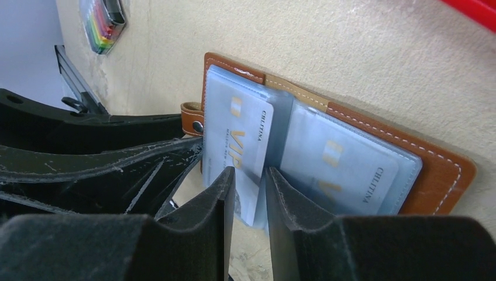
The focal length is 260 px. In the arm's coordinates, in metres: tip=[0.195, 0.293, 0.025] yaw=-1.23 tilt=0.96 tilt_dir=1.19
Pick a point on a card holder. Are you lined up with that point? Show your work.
Card holder: pixel (447, 175)
Spot straight below the gripper: (253, 169)
Error right in the image ≈ 0.089 m
Error up in the image ≈ 0.024 m, after correcting for the viewing angle (in raw pixels, the point is below the landing spot)
Image right, in the arm's axes = (cos(yaw), sin(yaw)) = (cos(-1.23), sin(-1.23)) = (0.334, -0.942)
Image up, in the arm's axes = (-sin(yaw), cos(yaw)) = (0.942, 0.334)
Move = error right * image right + error up * image up = 0.089 * (0.334, -0.942) + 0.024 * (0.942, 0.334) = (0.052, -0.076) m
Goal = tip + move = (0.195, 0.293) + (0.052, -0.076) = (0.247, 0.217) m
Distance to move = sqrt(0.052^2 + (-0.076)^2) = 0.092 m
Lined up (within 0.02 m)? 0.092 >= 0.02, so no
